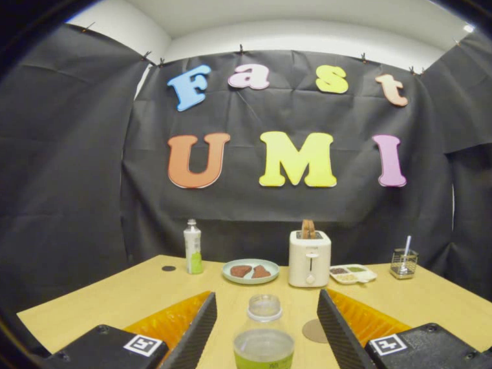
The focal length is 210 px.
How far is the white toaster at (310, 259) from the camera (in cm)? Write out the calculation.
Physical size: about 11.6 cm
Edge pixels: (289, 259), (330, 259)
Size in pixels = 330 - 289 = 41 px
Depth = focal length * physical size / size in pixels = 210 * 11.6 / 41 = 59.4 cm
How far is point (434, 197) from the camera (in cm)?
82.1
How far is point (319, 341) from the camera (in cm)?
29.2
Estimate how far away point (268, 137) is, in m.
0.859
